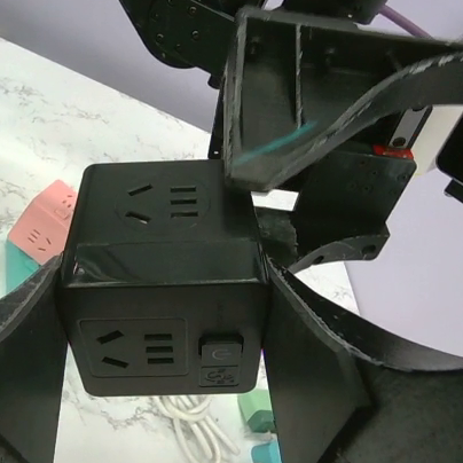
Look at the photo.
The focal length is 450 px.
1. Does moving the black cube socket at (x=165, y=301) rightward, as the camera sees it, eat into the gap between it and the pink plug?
no
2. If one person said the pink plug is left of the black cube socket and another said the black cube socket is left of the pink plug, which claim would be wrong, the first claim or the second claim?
the second claim
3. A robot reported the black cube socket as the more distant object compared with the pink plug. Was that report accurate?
no
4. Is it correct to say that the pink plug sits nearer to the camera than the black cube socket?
no
